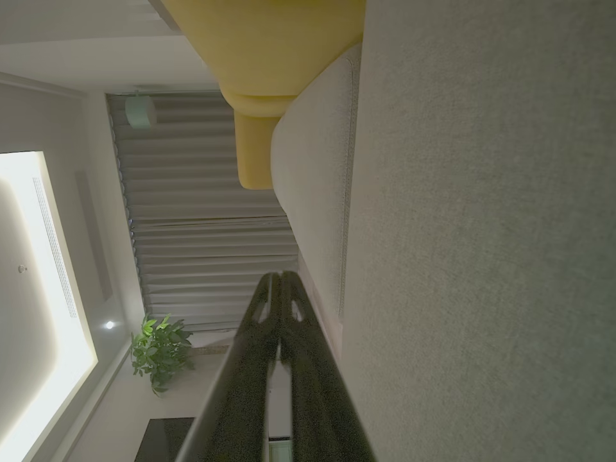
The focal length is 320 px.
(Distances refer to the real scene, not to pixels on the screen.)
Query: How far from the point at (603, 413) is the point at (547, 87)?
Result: Estimated: 121 mm.
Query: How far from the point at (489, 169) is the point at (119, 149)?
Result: Estimated: 4061 mm.
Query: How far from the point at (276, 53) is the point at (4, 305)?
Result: Estimated: 2964 mm.
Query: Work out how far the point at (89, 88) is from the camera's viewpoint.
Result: I'd say 2943 mm.
